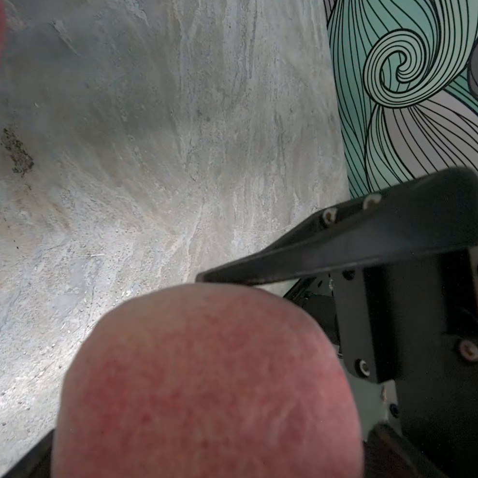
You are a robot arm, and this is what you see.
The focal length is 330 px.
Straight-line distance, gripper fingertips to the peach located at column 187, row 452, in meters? approx. 0.035 m
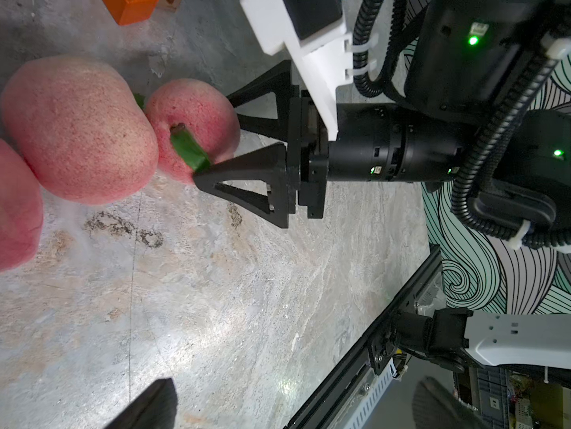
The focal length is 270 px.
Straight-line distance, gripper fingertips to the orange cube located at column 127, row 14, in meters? approx. 0.277 m
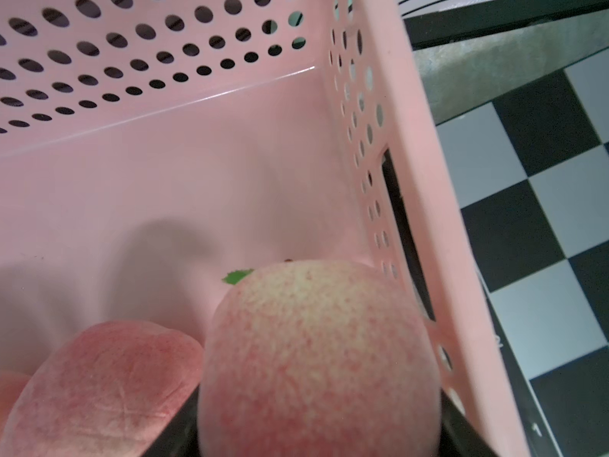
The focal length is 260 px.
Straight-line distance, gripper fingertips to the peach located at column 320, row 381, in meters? approx. 0.042 m
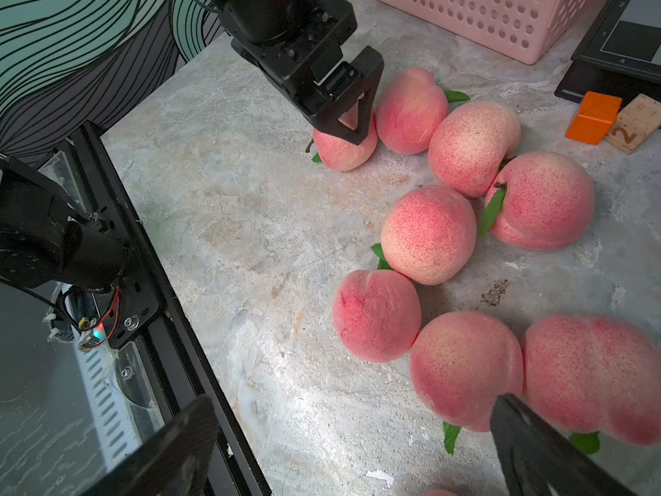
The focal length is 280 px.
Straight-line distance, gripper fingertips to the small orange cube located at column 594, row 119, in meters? approx. 0.321 m
